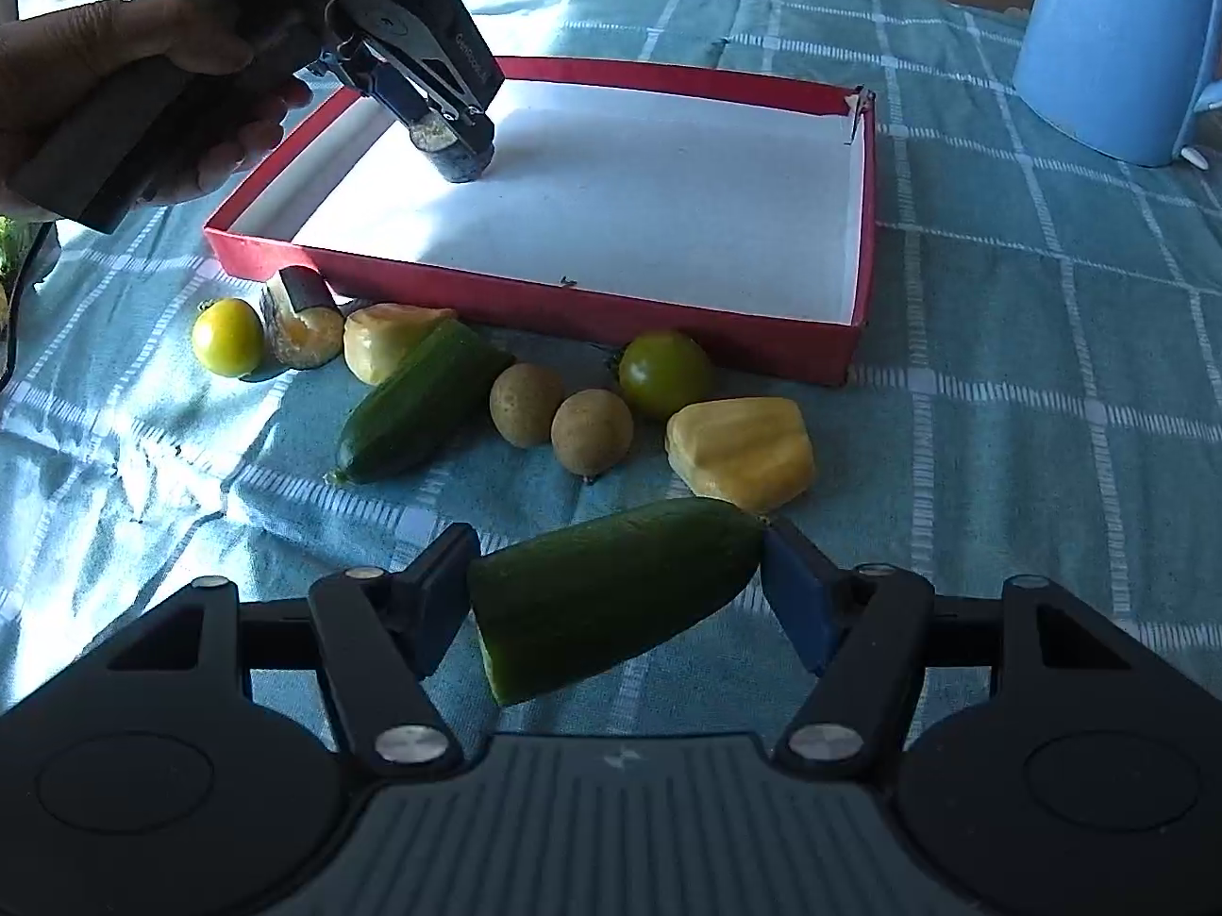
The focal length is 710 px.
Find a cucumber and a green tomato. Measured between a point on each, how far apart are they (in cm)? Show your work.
Cucumber: at (420, 398), depth: about 24.7 cm
Green tomato: at (665, 374), depth: about 25.2 cm
Offset across the image: about 8.8 cm
Depth offset = 25.2 - 24.7 = 0.5 cm
Distance = sqrt(offset across the image^2 + depth offset^2) = sqrt(8.8^2 + 0.5^2) = 8.8 cm
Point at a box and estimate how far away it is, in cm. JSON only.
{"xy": [552, 297], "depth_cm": 27.5}
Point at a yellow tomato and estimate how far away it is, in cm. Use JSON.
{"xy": [228, 337], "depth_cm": 27.5}
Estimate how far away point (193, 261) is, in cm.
33.7
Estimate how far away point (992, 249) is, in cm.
33.0
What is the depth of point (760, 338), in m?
0.262
